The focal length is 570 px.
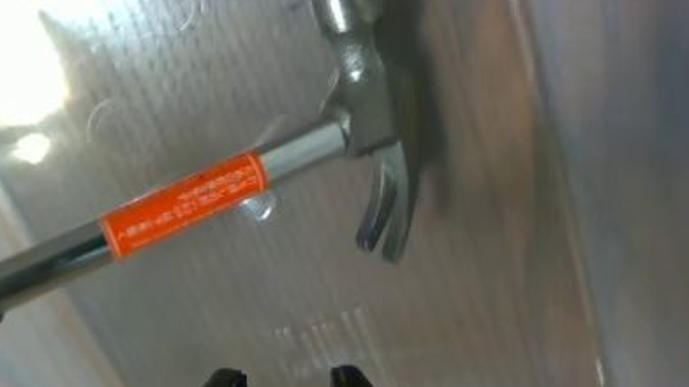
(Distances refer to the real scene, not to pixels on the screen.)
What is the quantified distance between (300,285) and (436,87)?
73mm

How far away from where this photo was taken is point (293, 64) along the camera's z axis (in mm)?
149

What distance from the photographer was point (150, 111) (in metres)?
0.16

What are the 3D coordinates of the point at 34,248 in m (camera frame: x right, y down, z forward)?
(-0.062, 0.011, 0.107)

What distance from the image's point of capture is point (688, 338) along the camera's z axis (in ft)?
0.58

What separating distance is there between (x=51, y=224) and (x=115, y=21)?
7.1 cm

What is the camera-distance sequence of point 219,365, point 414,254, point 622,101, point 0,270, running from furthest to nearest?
point 219,365, point 414,254, point 622,101, point 0,270

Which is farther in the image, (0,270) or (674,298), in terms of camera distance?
(674,298)

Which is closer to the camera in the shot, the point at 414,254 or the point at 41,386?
the point at 414,254

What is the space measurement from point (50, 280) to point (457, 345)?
0.408 ft

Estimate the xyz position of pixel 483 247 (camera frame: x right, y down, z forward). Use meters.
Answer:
(0.039, 0.015, 0.168)

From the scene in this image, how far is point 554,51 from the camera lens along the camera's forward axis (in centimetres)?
14.5

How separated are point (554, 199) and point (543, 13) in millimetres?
49

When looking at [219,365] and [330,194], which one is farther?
[219,365]

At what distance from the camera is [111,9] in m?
0.15

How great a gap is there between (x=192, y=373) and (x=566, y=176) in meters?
0.14

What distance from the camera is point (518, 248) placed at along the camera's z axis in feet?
0.55

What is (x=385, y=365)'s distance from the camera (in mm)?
189

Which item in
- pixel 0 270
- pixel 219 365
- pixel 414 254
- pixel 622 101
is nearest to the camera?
pixel 0 270

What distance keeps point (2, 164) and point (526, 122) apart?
0.502ft

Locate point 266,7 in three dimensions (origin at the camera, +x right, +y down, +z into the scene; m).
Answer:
(-0.020, -0.047, 0.144)

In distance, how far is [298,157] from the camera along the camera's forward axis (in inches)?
5.08

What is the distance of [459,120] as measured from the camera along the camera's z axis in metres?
0.15
